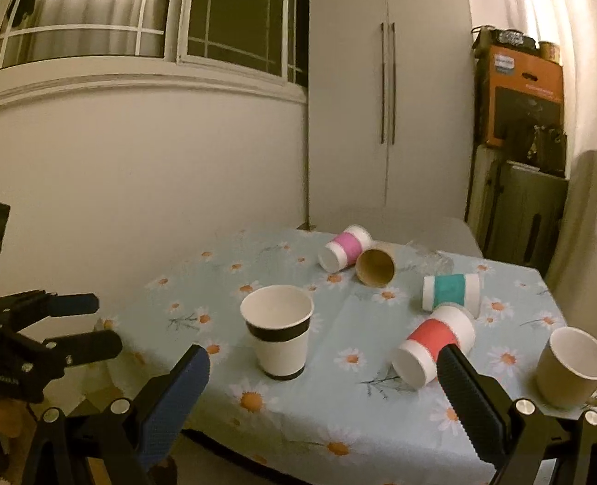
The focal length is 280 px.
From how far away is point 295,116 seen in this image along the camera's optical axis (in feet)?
5.215

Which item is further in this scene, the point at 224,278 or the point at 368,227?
the point at 368,227

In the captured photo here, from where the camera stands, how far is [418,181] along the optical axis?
5.002ft

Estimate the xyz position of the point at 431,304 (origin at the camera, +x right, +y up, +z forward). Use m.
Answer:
(0.194, -0.088, 0.376)

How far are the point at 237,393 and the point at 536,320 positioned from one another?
0.473 meters

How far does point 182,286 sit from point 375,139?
4.655 feet

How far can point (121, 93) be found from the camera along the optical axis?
2.019ft

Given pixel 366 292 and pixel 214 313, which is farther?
pixel 366 292

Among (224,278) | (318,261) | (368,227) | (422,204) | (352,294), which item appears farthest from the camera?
(422,204)

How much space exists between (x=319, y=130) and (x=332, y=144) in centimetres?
12.3

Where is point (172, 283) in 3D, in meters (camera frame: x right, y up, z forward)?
(-0.248, -0.075, 0.514)

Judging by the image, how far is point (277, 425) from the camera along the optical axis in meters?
0.253

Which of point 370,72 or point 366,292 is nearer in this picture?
point 366,292

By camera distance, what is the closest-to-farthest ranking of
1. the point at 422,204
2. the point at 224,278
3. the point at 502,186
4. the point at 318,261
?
the point at 224,278, the point at 318,261, the point at 502,186, the point at 422,204

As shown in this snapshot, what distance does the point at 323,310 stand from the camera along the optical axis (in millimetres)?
420

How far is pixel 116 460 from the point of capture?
4.3 centimetres

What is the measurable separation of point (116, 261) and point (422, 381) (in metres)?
0.822

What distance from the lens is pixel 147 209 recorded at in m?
0.806

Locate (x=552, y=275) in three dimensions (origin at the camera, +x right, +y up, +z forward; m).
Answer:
(1.019, -0.105, 0.797)

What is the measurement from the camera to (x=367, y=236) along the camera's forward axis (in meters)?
0.543

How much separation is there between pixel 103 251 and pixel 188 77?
632 mm

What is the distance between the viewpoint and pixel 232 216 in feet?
4.033

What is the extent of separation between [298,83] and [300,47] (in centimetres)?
26.8
